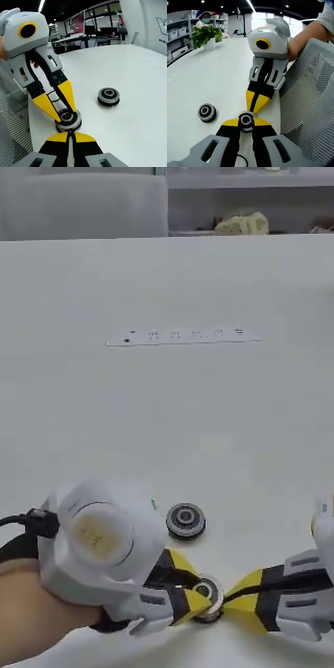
Operator: How far away from the viewer does point (122, 150) sit?
Robot: Roughly 8.5 cm
Operator: What depth does the camera see the metal wheel at (68, 118) at?
Robot: Roughly 12.0 cm
Operator: whether point (71, 160) is farther from the viewer than point (74, 74)
True or false?
Robot: False
Operator: How far do you reckon point (122, 150) is from the metal wheel at (68, 118)?
Robot: Roughly 9.3 cm
